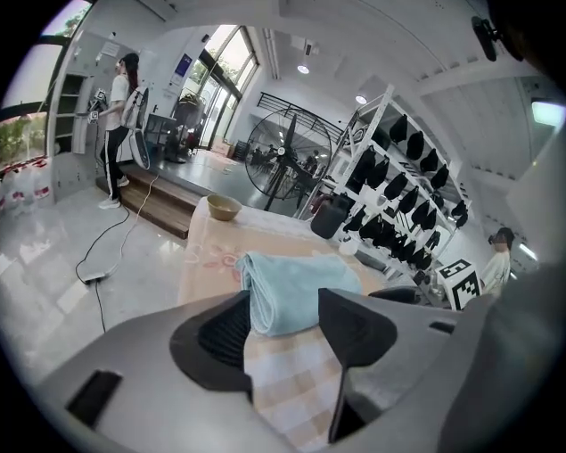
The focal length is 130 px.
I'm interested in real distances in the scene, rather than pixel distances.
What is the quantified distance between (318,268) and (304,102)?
689.1 cm

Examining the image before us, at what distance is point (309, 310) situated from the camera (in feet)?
0.757

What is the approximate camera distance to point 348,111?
4.323m

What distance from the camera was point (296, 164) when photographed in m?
1.071

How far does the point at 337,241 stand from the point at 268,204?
826 mm

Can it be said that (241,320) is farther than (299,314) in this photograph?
No

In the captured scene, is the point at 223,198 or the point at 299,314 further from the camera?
the point at 223,198

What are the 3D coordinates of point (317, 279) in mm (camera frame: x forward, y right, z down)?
(315, 86, 132)

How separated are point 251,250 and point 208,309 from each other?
11.98 inches

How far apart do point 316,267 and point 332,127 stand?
6805 millimetres

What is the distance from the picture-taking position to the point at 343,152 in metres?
1.361

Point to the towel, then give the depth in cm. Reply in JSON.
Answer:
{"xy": [296, 293], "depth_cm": 24.5}

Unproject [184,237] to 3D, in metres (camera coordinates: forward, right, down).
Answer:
(1.152, -0.962, 0.113)

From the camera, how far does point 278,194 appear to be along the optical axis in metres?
1.260

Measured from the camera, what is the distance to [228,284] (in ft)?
0.784

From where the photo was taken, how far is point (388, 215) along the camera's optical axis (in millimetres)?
1054

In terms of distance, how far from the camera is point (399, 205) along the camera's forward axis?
1.009 metres

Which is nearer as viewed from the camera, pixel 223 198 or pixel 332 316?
pixel 332 316
